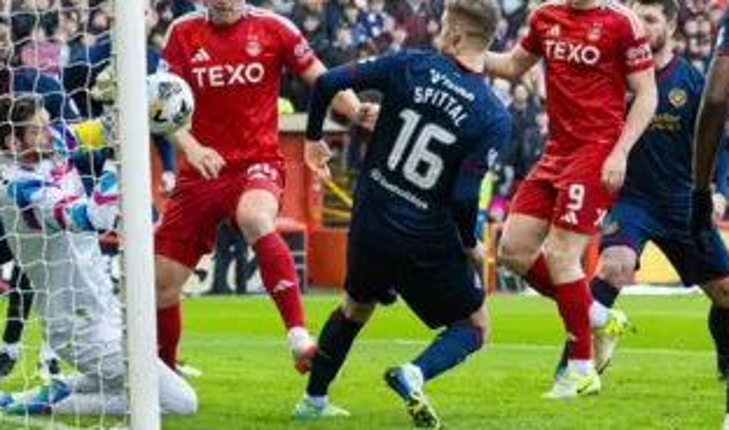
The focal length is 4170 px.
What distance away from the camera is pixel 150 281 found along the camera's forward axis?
1636 cm

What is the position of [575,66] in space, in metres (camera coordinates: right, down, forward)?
(1.04, -0.73, 20.47)

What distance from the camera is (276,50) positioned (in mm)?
20306

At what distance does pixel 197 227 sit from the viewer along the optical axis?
20.1 m

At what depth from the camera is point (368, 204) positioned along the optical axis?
1785cm

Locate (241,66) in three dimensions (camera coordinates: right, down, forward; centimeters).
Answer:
(-60, -72, 2028)

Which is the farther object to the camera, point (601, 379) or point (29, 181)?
point (601, 379)

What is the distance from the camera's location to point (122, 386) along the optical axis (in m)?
18.1

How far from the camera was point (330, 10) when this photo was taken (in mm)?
54933

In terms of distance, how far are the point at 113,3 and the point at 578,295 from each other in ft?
15.7

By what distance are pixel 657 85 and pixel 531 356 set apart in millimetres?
5483

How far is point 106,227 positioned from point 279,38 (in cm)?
312

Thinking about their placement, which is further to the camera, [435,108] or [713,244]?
[713,244]

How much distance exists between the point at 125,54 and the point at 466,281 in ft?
7.36

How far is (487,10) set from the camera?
18058 mm

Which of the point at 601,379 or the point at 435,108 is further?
the point at 601,379

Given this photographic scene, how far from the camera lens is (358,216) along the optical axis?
17932mm

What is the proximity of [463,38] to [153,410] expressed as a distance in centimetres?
248

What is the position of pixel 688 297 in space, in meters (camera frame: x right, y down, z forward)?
(3.58, 0.92, 46.07)

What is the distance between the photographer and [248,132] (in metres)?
20.4

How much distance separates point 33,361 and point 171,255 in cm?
560
